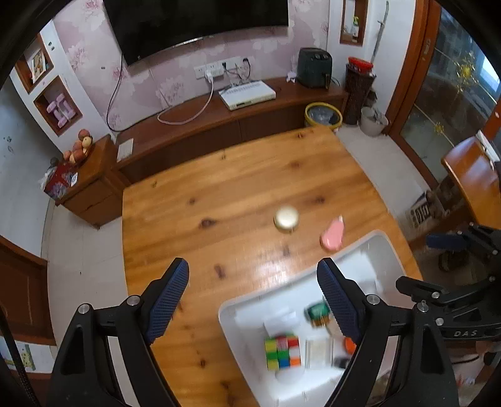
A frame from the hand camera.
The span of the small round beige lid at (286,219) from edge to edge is 2 in.
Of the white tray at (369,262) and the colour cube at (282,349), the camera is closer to the colour cube.
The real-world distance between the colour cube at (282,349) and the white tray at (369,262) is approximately 10 in.
